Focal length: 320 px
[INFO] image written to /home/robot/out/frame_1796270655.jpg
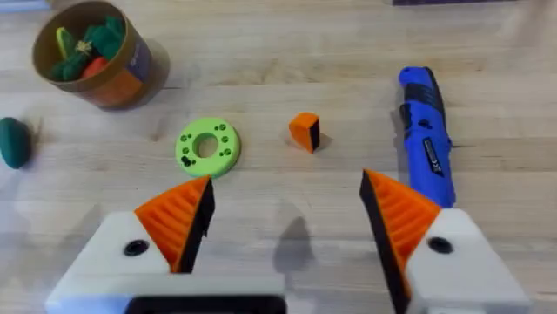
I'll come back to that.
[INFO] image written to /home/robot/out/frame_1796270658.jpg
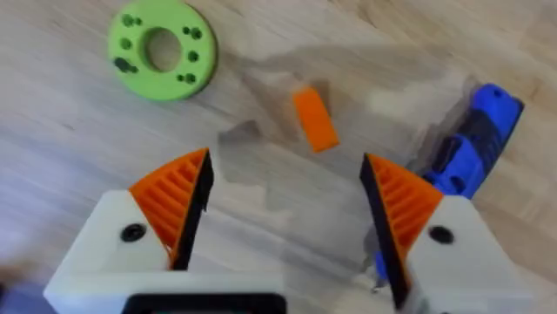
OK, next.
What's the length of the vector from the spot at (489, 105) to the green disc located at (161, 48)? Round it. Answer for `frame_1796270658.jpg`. 12in.
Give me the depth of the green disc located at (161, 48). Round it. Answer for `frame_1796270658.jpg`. 12in.
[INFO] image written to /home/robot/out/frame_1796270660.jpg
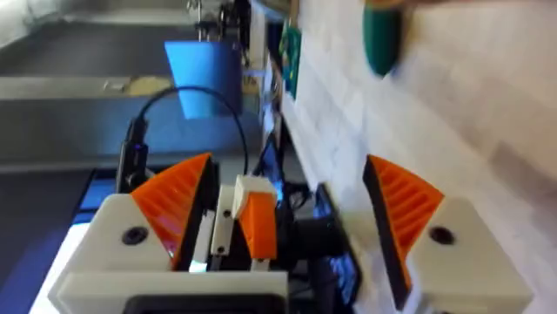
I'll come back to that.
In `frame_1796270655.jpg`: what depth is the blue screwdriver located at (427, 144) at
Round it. 15in.
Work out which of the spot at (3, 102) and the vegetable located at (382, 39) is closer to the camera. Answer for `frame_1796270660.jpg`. The vegetable located at (382, 39).
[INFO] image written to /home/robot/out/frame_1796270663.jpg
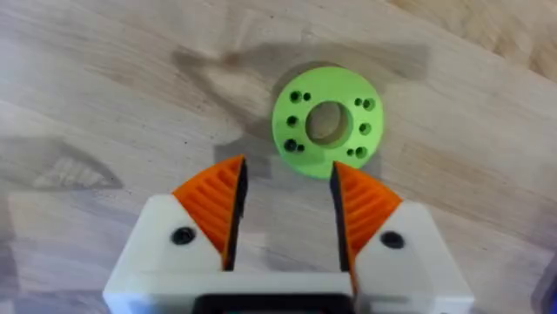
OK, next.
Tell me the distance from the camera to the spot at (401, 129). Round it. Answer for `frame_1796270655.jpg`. 17in.
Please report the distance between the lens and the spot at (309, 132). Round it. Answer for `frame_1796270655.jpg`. 15in.
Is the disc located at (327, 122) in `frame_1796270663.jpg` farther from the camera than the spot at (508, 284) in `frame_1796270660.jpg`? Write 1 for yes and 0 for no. 1
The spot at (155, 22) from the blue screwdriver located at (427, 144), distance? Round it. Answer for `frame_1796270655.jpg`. 19in.
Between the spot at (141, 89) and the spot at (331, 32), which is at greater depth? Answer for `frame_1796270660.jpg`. The spot at (141, 89).
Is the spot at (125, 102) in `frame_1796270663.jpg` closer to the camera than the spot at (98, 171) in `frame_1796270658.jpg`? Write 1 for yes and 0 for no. 1
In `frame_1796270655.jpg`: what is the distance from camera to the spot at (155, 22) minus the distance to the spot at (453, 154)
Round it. 5in.
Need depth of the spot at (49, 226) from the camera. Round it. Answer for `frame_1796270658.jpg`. 13in.
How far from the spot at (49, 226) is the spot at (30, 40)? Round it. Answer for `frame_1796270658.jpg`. 7in.
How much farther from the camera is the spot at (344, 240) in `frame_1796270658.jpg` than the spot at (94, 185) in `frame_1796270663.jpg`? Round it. 3in.
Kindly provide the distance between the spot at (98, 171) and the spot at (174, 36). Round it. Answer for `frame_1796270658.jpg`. 6in.
